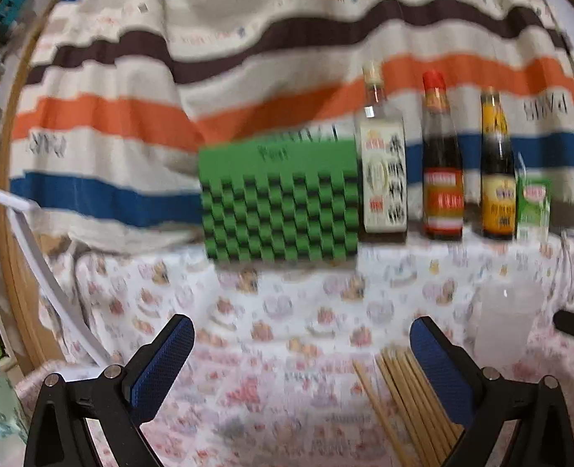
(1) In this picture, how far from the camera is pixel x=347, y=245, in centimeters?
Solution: around 27.2 centimeters
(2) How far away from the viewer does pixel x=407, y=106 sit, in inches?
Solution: around 12.2 inches
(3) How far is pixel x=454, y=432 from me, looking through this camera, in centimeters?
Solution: around 14.3 centimeters
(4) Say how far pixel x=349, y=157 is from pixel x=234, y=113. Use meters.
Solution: around 0.180 meters
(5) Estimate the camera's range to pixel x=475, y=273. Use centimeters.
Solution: around 28.0 centimeters
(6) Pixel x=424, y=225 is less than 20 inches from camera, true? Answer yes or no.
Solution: yes
